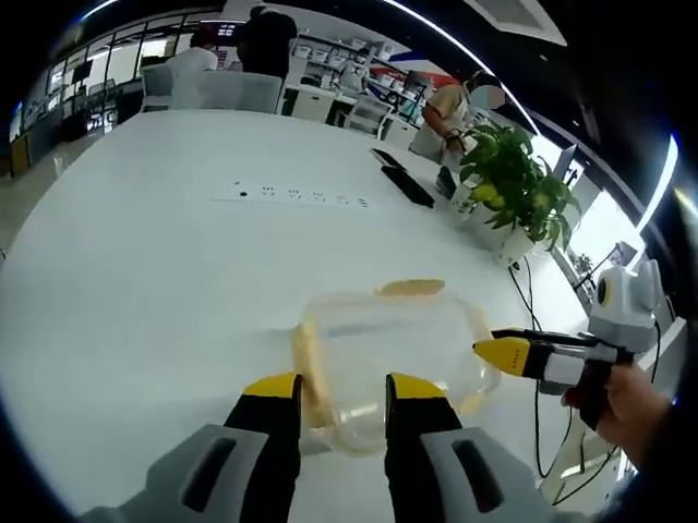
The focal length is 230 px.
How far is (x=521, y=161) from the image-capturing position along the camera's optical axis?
0.353 m

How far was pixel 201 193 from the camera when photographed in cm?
27.1

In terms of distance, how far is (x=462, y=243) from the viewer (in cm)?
47.6

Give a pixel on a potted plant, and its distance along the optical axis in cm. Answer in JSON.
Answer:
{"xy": [513, 180], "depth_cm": 38.4}

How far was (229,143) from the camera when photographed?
0.402m

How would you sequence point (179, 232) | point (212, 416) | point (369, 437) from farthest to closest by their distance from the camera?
point (179, 232) → point (369, 437) → point (212, 416)

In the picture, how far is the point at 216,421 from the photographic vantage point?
0.124 m

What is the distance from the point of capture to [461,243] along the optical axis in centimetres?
47.4

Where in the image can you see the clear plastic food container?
[381,353]

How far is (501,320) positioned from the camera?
34.4cm

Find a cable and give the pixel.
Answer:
(525, 299)

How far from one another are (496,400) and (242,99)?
109.7cm

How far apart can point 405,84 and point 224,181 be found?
13.433ft

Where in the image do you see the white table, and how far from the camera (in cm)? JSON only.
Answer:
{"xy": [163, 283], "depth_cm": 17.3}

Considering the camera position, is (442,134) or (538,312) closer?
(538,312)

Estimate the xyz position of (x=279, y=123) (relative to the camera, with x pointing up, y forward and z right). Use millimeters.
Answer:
(460, 595, -206)

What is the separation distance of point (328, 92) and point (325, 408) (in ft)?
9.906

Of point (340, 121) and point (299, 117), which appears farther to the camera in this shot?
point (340, 121)

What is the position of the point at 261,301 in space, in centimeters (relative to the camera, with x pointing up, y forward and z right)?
(-2.9, 20.8, -8.0)

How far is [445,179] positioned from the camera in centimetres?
62.0

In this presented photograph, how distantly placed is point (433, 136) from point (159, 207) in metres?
1.417

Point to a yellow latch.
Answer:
[410,287]
